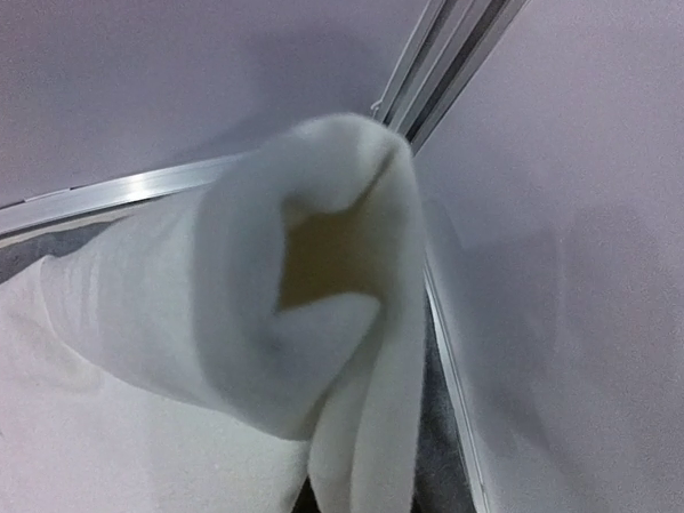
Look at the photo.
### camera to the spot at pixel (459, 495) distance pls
around 24.8 centimetres

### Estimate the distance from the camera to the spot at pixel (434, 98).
around 22.4 centimetres

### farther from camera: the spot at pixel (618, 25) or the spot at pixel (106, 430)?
the spot at pixel (106, 430)

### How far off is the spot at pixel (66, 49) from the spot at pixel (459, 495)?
around 36.8 centimetres

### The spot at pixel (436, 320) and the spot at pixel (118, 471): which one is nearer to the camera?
the spot at pixel (118, 471)

